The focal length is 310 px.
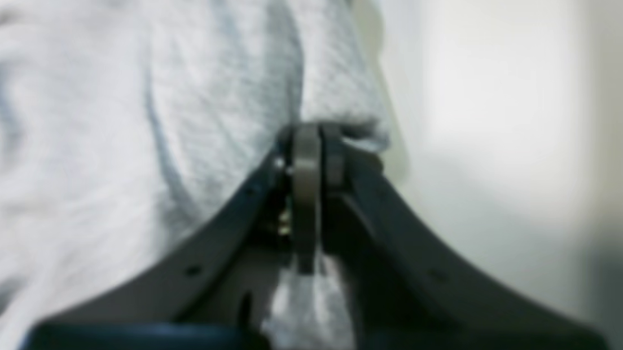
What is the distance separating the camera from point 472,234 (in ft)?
0.369

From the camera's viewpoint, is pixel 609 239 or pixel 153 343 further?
pixel 609 239

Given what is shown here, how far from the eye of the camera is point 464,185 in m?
0.116

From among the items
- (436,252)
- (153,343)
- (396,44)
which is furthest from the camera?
(396,44)

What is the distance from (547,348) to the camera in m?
0.039

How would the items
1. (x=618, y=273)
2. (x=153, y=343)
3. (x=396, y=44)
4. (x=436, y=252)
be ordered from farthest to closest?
1. (x=396, y=44)
2. (x=618, y=273)
3. (x=436, y=252)
4. (x=153, y=343)

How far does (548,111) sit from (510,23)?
0.125ft

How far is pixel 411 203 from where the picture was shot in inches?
4.83

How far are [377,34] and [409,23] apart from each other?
0.015 m

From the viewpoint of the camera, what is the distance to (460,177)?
4.60 inches

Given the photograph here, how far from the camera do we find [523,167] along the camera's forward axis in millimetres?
109

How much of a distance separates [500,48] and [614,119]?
0.146ft

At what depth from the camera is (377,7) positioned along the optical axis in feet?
0.459

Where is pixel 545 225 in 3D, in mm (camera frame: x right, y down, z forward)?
(79, 17, 104)

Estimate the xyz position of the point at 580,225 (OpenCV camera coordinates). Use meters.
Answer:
(0.088, 0.017, 0.100)

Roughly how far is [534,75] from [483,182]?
0.143 feet

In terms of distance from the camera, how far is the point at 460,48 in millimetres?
123

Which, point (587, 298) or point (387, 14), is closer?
point (587, 298)

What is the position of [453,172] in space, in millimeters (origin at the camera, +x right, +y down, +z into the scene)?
(55, -1, 118)

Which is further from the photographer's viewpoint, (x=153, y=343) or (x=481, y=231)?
(x=481, y=231)

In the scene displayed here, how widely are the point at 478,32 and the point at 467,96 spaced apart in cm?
2.7

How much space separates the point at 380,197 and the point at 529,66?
8.5 centimetres

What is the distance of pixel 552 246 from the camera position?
10.2 cm
